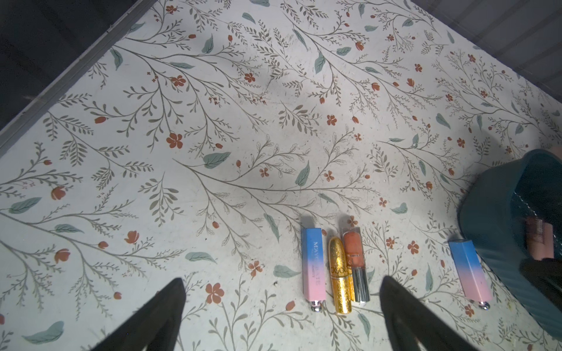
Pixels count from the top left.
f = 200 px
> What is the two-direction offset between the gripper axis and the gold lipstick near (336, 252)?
63 mm to the right, 87 mm down.
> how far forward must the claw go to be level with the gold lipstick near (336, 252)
101 mm.
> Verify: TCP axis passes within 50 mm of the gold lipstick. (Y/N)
N.
